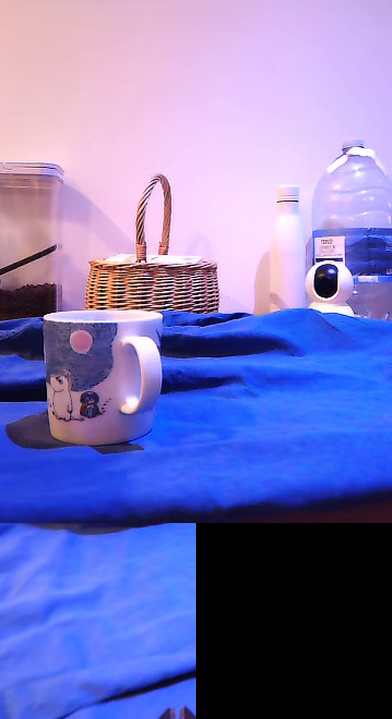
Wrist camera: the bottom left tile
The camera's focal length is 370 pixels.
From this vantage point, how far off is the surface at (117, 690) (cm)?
24.0 cm, roughly.
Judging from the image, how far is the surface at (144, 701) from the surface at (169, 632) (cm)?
Close to 6.6 cm.
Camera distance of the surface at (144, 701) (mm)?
It's 244 mm away.
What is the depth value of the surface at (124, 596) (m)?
About 0.318 m.
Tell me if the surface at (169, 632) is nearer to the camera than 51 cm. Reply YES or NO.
YES
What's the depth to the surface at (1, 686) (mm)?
It's roughly 252 mm from the lens.
